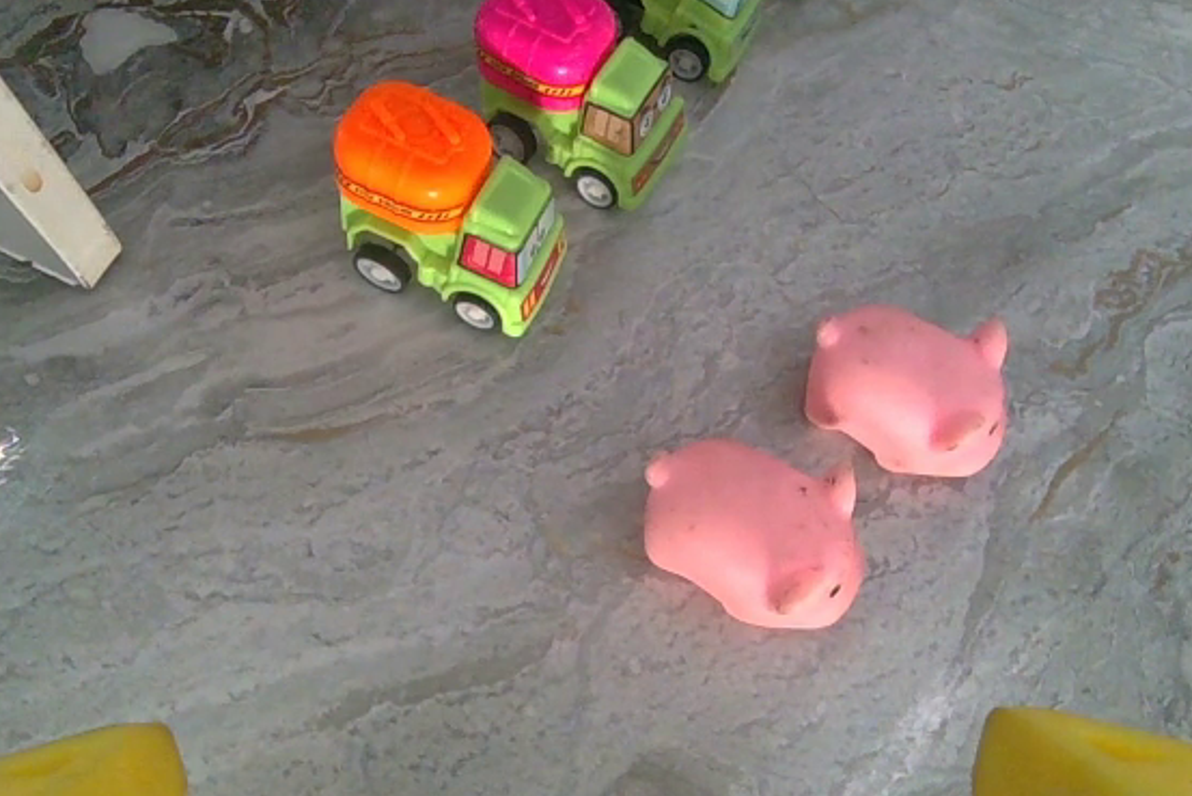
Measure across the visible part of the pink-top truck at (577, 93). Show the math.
Physical size ≈ 5.4 cm
Endpoints: (475, 25), (673, 157)
Size in the image = √((673 − 475)² + (157 − 25)²) = 238 px
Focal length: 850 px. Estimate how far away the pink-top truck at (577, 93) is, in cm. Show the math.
Distance = focal length × physical size / size in the image = 850 × 5.4 / 238 = 19.3 cm
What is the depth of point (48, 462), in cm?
16.8
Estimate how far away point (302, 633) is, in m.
0.17
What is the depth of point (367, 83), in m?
0.21
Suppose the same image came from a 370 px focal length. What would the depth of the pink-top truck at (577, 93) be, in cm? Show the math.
Distance = focal length × physical size / size in the image = 370 × 5.4 / 238 = 8.4 cm
